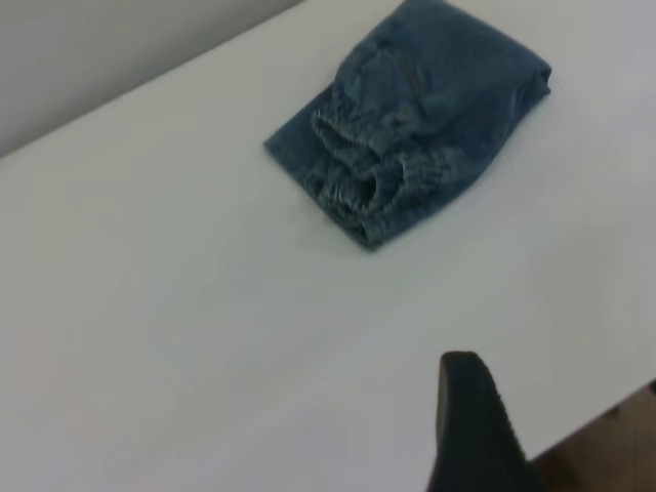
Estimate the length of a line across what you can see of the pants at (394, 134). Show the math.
Real span: about 26.4 cm
Endpoints: (323, 211), (494, 28)
Span in the image = sqrt((494 - 323)^2 + (211 - 28)^2) = 250 px
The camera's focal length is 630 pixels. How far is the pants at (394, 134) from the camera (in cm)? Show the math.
Distance = focal length * real span / span in the image = 630 * 26.4 / 250 = 66.5 cm
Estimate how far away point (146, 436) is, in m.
0.525
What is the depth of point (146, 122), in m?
0.718
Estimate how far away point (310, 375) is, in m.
0.536
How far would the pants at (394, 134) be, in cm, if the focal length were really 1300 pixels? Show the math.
Distance = focal length * real span / span in the image = 1300 * 26.4 / 250 = 137.3 cm
